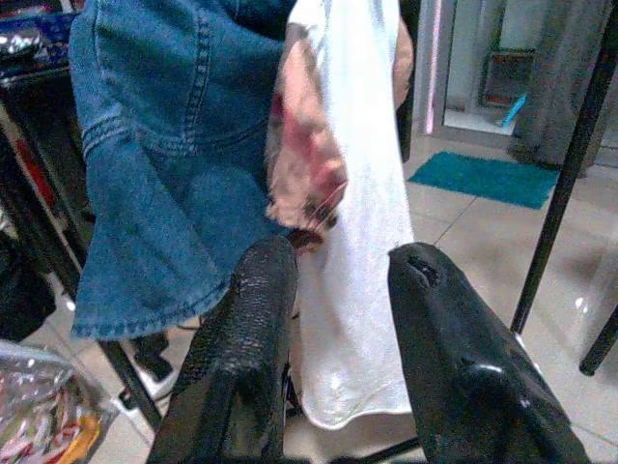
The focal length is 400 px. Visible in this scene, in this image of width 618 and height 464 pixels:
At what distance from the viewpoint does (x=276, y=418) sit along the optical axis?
6.6 cm

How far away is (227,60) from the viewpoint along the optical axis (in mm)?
287

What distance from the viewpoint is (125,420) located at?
0.89 m

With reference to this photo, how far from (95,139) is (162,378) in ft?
2.67

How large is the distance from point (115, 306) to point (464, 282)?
26.1 cm

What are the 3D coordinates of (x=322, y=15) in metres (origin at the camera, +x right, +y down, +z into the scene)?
(0.007, -0.153, 0.282)

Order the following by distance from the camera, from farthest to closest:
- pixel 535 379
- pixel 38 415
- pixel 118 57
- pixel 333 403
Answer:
pixel 38 415
pixel 333 403
pixel 118 57
pixel 535 379

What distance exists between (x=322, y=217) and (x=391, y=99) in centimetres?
18.4

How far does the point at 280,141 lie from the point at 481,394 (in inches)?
9.22

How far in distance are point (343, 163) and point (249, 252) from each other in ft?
0.66

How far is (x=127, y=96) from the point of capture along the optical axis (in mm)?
263

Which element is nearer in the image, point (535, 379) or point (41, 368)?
point (535, 379)

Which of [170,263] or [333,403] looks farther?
[333,403]

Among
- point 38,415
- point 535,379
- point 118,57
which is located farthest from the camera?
point 38,415

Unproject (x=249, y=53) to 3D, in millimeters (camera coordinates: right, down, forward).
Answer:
(-47, -133, 296)

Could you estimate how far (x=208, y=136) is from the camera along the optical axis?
1.009ft

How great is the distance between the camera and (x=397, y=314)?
89 mm

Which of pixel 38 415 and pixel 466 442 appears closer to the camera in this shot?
pixel 466 442

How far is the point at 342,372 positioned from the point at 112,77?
1.393ft

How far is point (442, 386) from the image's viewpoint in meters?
0.06

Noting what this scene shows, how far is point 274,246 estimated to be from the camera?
3.50 inches

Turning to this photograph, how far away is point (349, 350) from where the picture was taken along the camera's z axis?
494 mm

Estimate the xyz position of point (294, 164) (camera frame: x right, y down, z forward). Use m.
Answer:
(-0.013, -0.045, 0.272)
